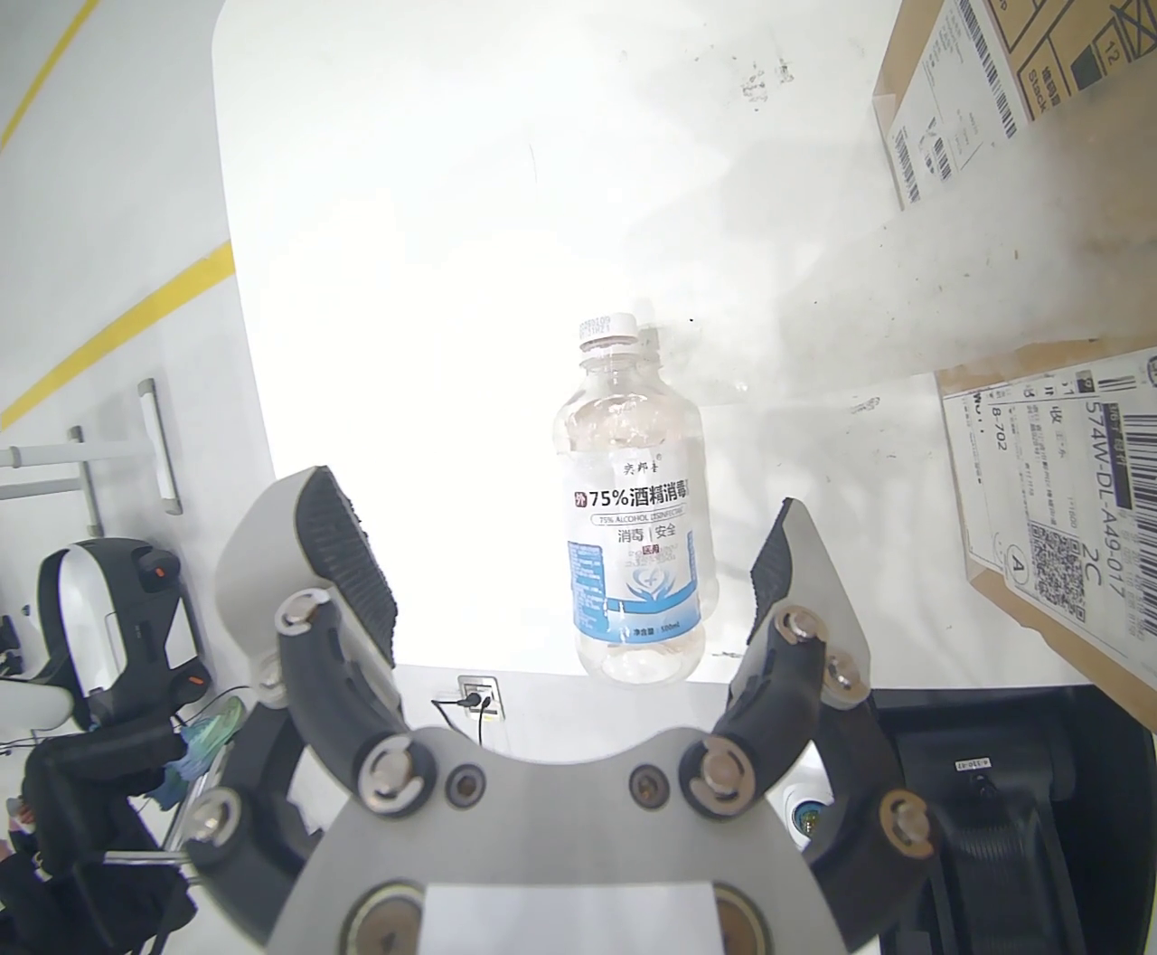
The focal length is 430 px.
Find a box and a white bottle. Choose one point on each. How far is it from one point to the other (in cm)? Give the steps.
Box: at (1022, 432), depth ≈ 13.1 cm
White bottle: at (644, 518), depth ≈ 19.1 cm
Offset across the image ≈ 11.9 cm
Depth offset = 19.1 − 13.1 = 6.0 cm
Straight-line distance = √(offset across the image² + depth offset²) = √(11.9² + 6.0²) = 13.3 cm
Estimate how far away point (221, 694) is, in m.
1.495
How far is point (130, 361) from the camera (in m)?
1.412
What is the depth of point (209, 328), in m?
1.240
